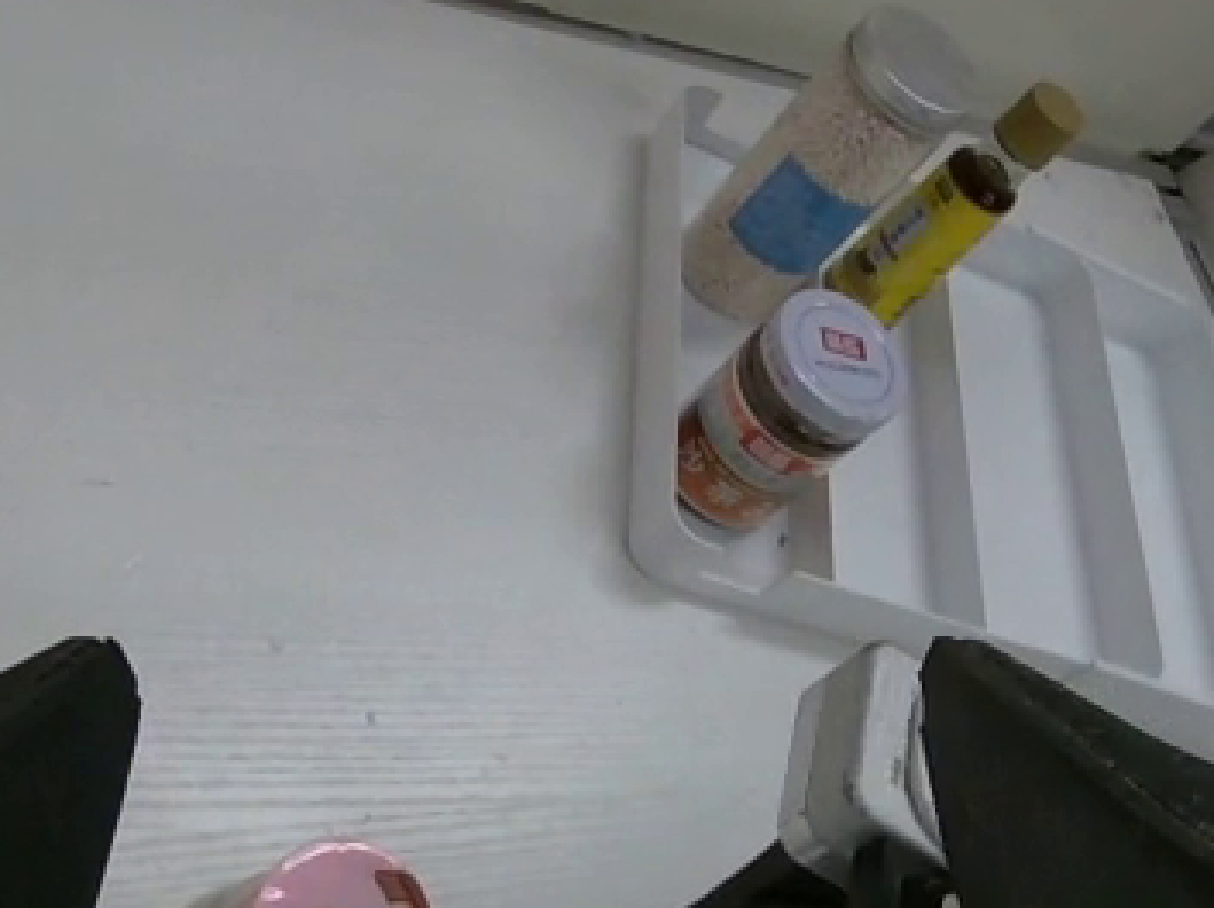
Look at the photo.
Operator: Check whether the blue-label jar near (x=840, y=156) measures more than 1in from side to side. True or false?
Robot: true
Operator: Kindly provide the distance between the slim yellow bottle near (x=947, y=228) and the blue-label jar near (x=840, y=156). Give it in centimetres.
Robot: 8.2
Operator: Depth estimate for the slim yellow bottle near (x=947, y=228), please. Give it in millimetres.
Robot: 604
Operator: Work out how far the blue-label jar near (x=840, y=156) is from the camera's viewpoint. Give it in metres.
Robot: 0.550
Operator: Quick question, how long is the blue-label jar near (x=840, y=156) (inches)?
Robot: 6.0
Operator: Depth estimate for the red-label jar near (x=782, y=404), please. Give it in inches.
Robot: 19.9
